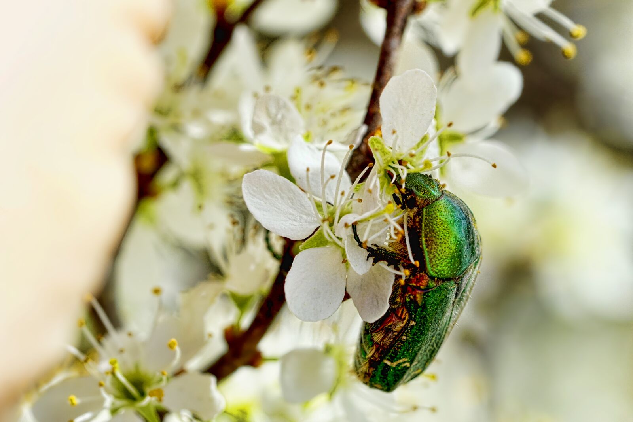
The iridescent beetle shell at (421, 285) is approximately 9 mm in width.
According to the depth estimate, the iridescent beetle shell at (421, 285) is 67 mm from the camera.
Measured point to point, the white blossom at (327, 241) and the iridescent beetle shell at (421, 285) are 9 mm apart.
